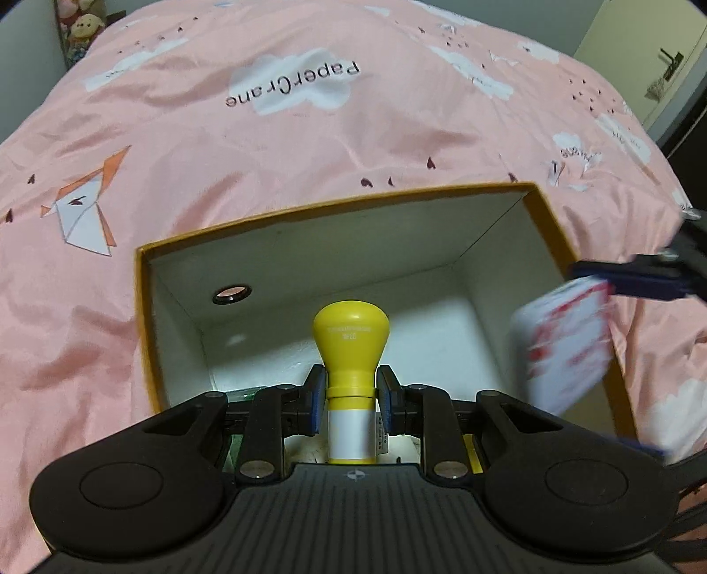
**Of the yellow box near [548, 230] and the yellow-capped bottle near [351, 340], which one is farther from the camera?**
The yellow box

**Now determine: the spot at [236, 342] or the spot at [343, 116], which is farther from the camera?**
The spot at [343, 116]

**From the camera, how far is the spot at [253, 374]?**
7.9 inches

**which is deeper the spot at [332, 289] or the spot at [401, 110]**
The spot at [401, 110]

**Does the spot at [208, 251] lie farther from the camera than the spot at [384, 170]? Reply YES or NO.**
NO

